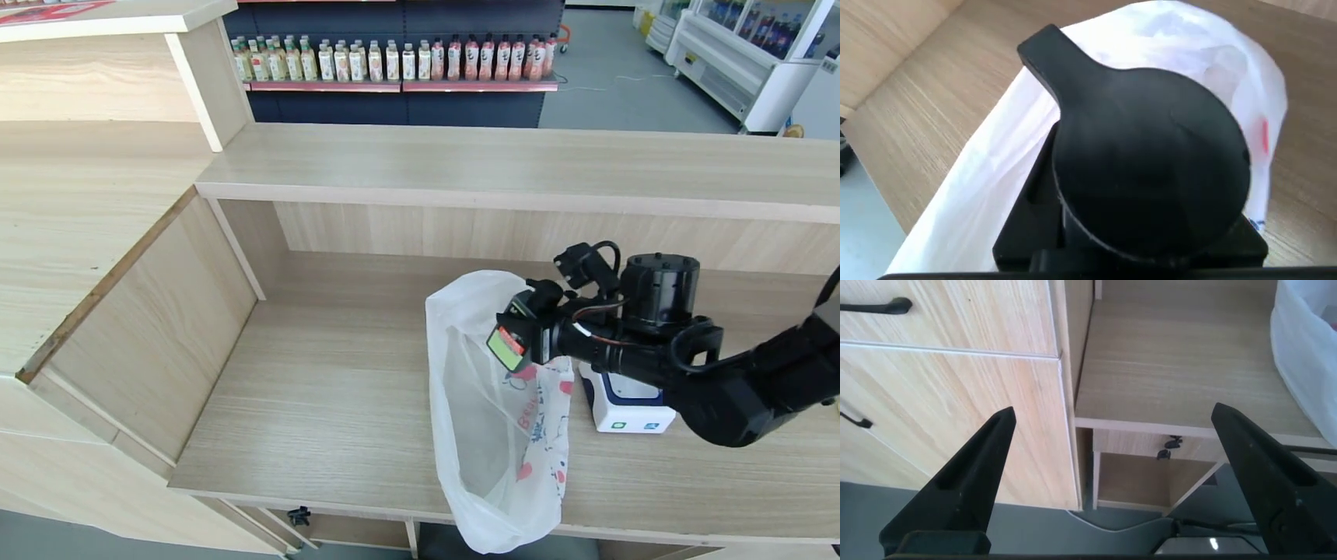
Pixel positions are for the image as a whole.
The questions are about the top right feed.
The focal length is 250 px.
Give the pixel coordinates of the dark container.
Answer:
[1152,179]

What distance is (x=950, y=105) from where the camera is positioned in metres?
0.371

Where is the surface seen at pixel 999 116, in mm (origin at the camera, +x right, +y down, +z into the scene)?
(-68, -18, 194)

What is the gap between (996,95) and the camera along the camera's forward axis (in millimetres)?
354

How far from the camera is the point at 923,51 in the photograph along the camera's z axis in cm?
44.3

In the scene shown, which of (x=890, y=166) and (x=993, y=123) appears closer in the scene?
(x=993, y=123)

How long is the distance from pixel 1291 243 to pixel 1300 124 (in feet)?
0.363

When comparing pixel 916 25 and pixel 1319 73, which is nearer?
pixel 1319 73

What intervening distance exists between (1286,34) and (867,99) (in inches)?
24.09

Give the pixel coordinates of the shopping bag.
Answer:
(1212, 54)

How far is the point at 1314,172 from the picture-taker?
0.720 ft

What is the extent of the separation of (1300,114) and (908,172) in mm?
462

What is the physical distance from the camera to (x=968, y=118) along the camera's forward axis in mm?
351

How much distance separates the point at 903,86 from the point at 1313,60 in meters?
0.564

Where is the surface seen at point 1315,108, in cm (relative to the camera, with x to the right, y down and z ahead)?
(21.8, -3.1, 24.2)

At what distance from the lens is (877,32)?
387 mm

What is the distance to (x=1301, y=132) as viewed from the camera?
9.27 inches

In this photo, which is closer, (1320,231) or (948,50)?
(1320,231)

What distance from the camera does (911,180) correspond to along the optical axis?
33.3 cm
